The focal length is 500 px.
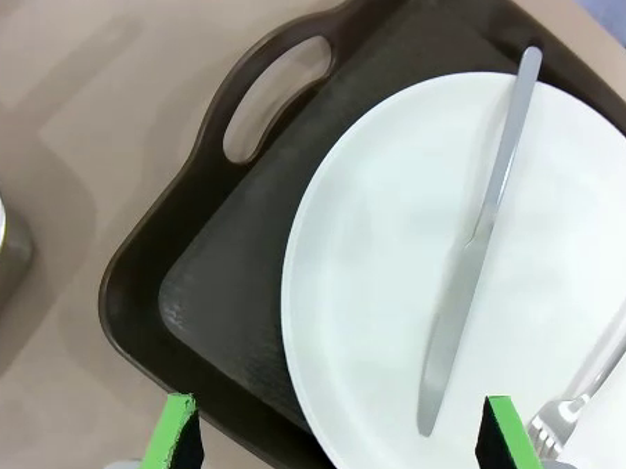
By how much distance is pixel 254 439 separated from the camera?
21.5cm

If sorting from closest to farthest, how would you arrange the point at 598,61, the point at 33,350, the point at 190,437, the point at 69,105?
the point at 190,437 → the point at 33,350 → the point at 69,105 → the point at 598,61

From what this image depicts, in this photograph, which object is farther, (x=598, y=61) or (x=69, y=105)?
(x=598, y=61)

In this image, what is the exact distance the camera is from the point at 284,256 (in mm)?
232

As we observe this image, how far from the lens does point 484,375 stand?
0.25m

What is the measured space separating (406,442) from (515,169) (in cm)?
16.1

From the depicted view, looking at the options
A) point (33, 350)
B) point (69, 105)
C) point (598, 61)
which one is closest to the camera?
point (33, 350)

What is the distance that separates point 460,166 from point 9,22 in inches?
11.54

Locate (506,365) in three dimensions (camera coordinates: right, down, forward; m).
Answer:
(0.104, 0.071, 0.251)

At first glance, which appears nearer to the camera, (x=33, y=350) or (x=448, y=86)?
(x=33, y=350)

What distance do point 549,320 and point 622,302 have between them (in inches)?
2.23

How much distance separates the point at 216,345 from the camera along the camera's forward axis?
0.24 m

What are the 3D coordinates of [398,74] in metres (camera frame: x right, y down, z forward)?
(0.049, -0.095, 0.282)

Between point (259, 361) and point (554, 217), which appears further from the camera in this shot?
point (554, 217)

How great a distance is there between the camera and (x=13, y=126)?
24.9cm

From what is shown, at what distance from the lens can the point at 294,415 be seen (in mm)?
240

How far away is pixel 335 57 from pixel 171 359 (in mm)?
186

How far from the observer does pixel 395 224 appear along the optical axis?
0.25m

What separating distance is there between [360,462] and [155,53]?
0.24 meters

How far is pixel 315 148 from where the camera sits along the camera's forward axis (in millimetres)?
267

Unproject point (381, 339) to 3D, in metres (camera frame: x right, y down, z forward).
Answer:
(0.033, 0.051, 0.240)

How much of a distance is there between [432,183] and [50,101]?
21.9cm

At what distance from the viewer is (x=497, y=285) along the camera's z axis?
0.26m
